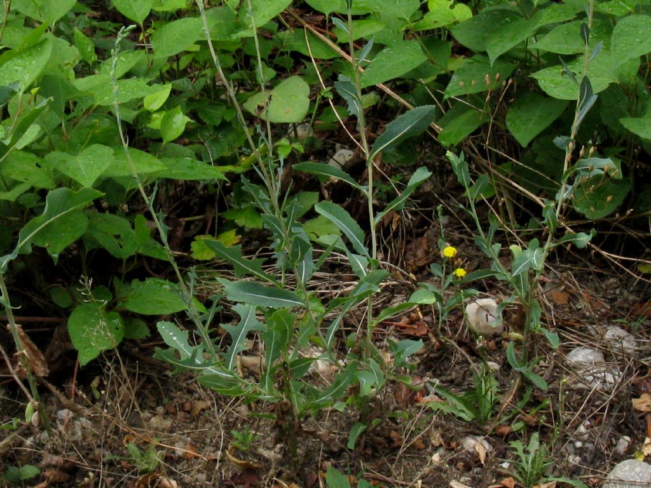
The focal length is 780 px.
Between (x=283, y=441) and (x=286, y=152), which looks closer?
(x=283, y=441)

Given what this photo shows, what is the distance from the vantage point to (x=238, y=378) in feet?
6.15

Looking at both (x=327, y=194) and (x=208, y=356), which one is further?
(x=327, y=194)

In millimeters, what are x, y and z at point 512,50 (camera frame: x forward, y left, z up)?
(2732, -655, 680)

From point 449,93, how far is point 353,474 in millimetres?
1308

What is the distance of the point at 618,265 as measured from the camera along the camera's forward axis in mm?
2639

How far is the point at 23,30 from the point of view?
2512mm

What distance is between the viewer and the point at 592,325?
254 cm

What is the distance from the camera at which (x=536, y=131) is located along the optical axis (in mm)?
2525

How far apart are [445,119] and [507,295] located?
0.71m

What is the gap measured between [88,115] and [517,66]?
4.81 feet

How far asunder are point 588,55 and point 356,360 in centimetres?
100

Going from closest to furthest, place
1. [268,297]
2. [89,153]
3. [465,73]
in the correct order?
[268,297], [89,153], [465,73]

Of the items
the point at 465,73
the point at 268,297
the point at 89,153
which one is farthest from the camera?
the point at 465,73

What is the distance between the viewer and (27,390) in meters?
2.17

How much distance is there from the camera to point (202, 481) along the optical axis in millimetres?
2121

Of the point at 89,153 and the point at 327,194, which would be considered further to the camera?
the point at 327,194

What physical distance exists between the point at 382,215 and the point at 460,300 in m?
0.44

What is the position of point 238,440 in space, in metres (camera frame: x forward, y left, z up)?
(2.15, 0.24, -0.54)

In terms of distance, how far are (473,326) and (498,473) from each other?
1.85ft

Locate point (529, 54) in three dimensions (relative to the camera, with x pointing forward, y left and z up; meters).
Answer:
(2.72, -0.71, 0.66)

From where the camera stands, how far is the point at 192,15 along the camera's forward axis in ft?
10.6

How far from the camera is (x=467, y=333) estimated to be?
8.27 feet
